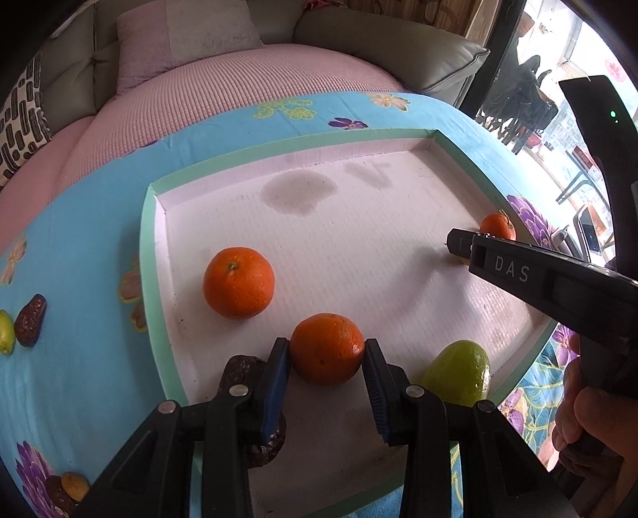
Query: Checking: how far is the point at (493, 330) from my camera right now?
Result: 15.2 cm
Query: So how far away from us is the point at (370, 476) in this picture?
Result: 10.1 cm
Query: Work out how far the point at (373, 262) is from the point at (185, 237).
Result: 13.5 cm
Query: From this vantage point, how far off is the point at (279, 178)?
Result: 18.9 cm
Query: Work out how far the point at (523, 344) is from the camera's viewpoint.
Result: 14.8 cm
